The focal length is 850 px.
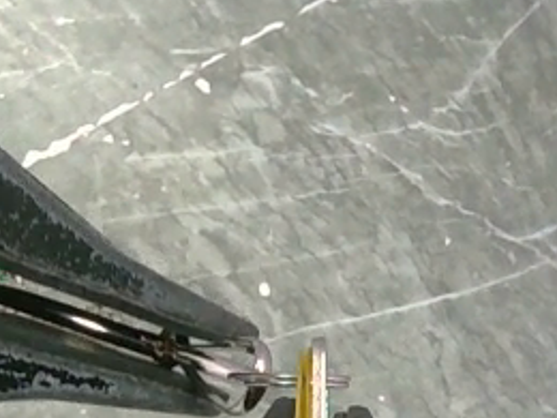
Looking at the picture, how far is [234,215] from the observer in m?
0.458

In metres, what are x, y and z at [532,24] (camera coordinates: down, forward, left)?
(-0.125, 0.579, -0.174)

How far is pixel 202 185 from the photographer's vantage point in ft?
1.484

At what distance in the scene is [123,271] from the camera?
0.137m

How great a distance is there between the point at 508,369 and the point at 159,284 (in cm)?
43.2

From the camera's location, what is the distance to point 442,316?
0.512 metres

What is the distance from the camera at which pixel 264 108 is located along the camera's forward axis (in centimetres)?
47.5

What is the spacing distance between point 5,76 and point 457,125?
0.269m

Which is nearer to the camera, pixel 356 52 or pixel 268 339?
pixel 268 339

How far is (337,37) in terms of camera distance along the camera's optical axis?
0.504 m

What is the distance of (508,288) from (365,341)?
0.386 feet

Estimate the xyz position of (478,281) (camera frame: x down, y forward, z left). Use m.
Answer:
(0.046, 0.529, -0.128)

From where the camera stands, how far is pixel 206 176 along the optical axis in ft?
1.488

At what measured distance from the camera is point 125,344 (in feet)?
0.476

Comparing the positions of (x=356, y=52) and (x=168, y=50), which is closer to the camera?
(x=168, y=50)

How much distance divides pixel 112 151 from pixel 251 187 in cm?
7.6

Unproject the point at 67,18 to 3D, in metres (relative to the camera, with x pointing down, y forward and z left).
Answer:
(-0.091, 0.433, 0.101)

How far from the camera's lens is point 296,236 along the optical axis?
474mm

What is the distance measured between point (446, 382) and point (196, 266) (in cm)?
17.7

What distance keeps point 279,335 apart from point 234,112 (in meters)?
0.122
